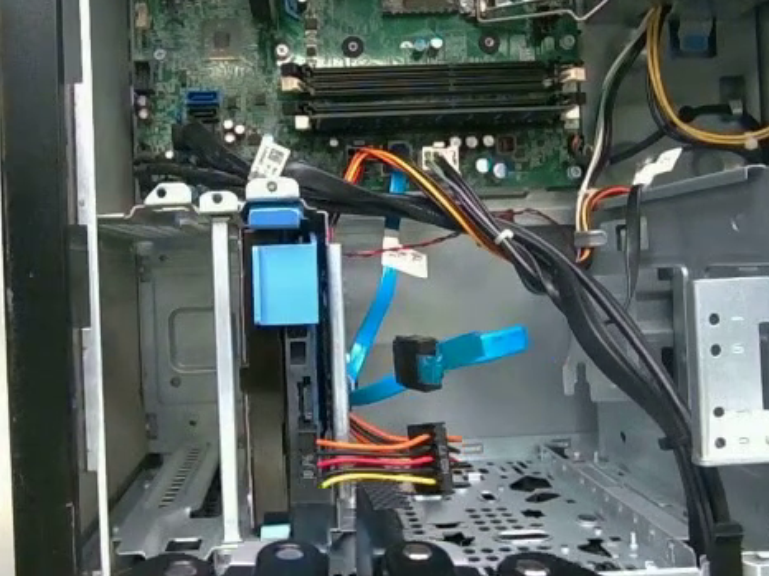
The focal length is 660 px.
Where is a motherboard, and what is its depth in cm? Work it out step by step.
Location: (334, 4)
Endpoints: (132, 24), (581, 24)
Size in pixels = 581 - 132 = 449 px
Actual size: about 24.4 cm
Depth = focal length * actual size / size in pixels = 660 * 24.4 / 449 = 35.9 cm
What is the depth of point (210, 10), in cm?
35.6
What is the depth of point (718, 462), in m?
0.21
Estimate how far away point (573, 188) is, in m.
0.36
